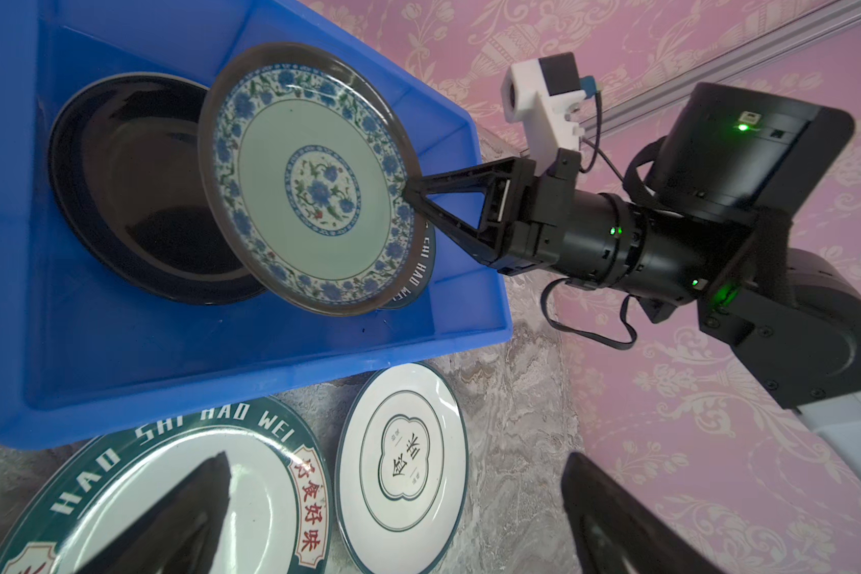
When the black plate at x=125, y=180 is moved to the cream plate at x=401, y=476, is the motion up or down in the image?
down
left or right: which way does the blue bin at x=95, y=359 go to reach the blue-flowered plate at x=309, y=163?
right
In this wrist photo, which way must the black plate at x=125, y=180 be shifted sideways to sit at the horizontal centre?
right
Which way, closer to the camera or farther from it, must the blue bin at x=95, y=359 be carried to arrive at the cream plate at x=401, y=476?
farther
